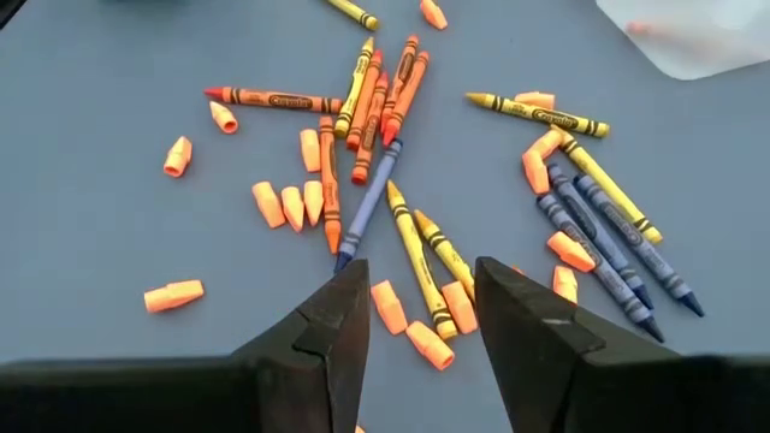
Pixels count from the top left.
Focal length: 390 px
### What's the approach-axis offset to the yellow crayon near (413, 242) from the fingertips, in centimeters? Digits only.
9.2

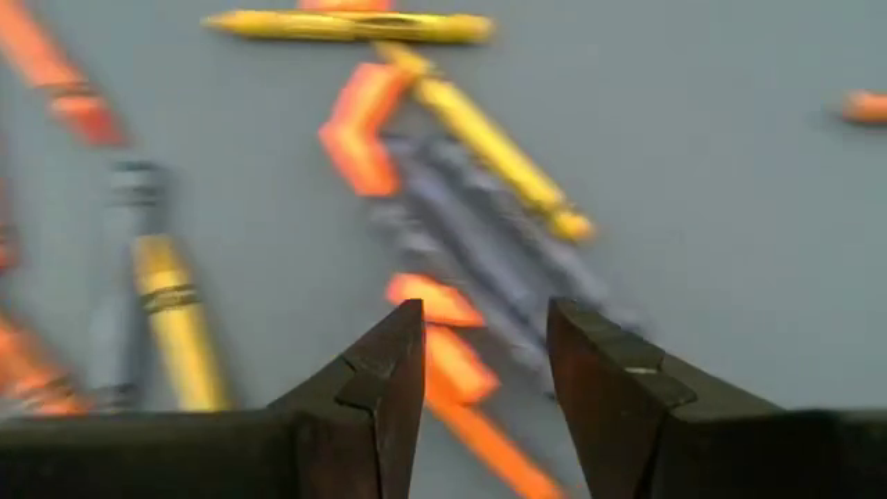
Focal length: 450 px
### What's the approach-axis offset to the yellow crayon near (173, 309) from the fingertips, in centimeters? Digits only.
2.5

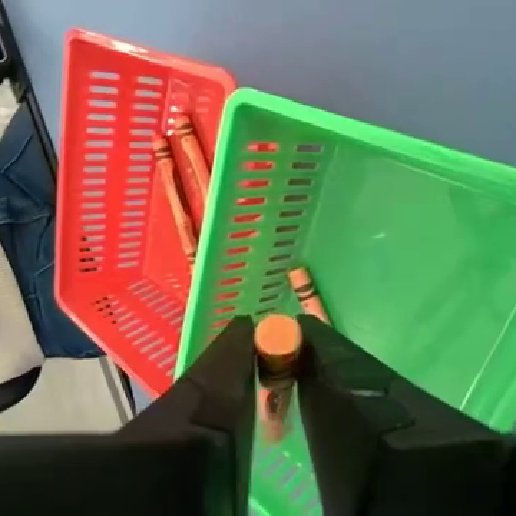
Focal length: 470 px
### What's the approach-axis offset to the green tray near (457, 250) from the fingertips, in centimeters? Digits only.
6.3

